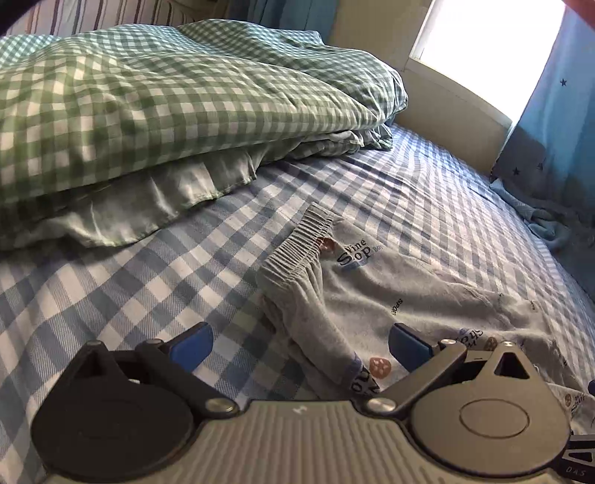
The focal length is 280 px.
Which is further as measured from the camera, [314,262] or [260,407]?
[314,262]

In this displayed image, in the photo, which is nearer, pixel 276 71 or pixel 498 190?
pixel 276 71

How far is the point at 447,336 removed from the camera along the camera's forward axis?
0.21m

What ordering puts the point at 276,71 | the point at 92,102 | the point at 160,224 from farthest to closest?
the point at 276,71 > the point at 160,224 > the point at 92,102

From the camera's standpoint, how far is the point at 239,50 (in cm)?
47.5

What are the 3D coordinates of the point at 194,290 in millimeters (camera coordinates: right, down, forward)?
(-77, 24, 188)

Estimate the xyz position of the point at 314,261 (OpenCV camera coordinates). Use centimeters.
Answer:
(1.0, 0.3, 21.9)

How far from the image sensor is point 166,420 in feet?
0.16

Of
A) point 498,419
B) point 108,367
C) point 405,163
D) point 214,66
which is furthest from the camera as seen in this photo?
point 405,163

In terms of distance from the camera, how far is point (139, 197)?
0.20m

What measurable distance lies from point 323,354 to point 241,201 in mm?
183

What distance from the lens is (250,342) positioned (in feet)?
0.57

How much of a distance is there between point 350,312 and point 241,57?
0.56 metres

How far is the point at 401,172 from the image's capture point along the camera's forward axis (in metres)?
0.51

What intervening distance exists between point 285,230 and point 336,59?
47.4 centimetres

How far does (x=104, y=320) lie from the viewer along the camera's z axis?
14.3 cm

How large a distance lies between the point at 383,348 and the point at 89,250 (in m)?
0.24

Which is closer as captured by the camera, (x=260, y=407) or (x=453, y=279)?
(x=260, y=407)

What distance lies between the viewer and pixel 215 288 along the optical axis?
19.6 centimetres

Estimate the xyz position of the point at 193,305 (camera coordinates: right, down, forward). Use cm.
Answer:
(-7.4, 3.4, 17.9)

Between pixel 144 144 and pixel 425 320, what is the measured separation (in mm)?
277

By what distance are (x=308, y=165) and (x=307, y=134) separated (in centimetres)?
5.9

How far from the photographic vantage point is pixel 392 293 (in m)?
0.23
